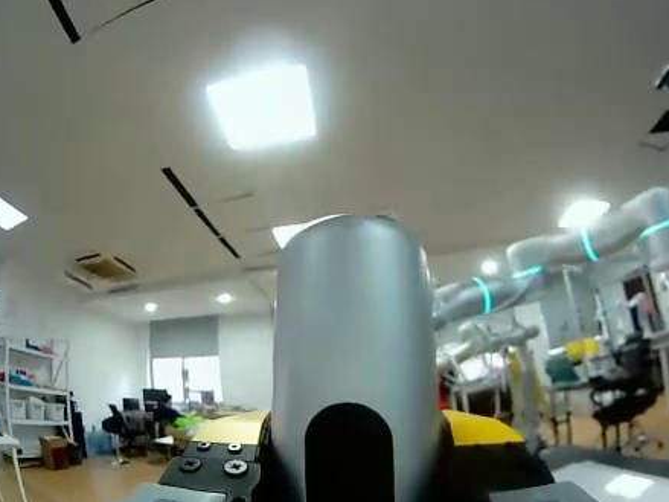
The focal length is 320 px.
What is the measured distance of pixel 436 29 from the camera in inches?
55.89

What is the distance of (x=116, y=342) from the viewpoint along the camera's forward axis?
4.488 m

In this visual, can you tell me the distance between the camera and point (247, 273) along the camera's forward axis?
4116mm

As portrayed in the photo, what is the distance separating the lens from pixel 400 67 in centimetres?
168.3

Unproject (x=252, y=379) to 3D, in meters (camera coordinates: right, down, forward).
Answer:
(-1.348, 2.015, 4.764)

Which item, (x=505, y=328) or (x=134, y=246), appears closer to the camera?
(x=505, y=328)

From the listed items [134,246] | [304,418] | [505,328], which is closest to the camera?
[304,418]

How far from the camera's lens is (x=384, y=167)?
256.2 cm

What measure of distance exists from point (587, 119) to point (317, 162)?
2316 millimetres

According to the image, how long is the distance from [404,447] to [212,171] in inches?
100.46

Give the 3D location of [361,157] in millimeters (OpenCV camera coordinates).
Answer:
(203, -723, 2430)

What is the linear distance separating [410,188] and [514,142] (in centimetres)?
103.0

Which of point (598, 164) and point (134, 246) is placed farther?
point (134, 246)

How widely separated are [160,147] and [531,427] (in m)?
3.232

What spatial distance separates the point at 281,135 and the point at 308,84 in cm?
43.4

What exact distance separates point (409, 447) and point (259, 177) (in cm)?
259.5

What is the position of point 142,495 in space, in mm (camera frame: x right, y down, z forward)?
(-48, 56, 50)

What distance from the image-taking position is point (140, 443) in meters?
3.754

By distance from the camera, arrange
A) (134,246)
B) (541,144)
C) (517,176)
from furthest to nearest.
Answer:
(134,246) > (517,176) > (541,144)

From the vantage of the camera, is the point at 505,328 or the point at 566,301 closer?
the point at 505,328

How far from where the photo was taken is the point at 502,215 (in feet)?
11.240

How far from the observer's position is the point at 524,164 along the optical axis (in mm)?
2534

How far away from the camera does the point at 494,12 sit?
49.74 inches
